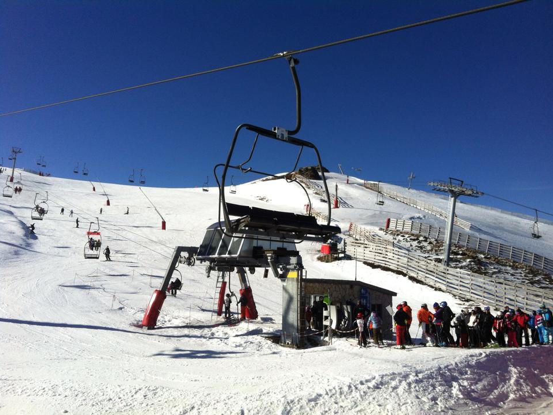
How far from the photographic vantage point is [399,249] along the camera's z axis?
33.4 meters

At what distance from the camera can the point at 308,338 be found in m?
13.8

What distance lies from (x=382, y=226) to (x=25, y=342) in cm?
4193

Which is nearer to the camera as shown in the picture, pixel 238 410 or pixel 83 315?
pixel 238 410

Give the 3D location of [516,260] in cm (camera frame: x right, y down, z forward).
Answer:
(2463, 547, 3959)

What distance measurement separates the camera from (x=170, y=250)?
31.9 metres

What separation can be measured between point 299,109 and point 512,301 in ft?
76.7

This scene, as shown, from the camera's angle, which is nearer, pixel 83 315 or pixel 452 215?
pixel 83 315

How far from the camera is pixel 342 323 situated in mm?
14733

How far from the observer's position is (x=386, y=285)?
27966 millimetres

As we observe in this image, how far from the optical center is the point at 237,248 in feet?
44.3

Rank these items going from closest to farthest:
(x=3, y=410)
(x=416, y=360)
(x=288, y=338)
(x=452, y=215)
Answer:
(x=3, y=410), (x=416, y=360), (x=288, y=338), (x=452, y=215)

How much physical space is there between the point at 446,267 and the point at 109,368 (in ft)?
81.6

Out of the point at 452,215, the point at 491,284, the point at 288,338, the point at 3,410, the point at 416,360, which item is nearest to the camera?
the point at 3,410

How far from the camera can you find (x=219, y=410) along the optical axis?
660 cm

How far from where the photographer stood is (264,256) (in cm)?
1351

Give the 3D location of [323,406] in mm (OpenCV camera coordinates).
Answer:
(847, 3572, 6917)

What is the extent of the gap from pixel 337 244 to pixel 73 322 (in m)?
24.1

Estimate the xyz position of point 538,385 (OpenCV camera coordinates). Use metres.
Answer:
(6.86, 4.65, 10.10)

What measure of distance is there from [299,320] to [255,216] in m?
6.18

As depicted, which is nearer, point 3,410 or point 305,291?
point 3,410

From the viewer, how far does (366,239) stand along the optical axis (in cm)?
3881

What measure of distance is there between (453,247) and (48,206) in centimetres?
4571
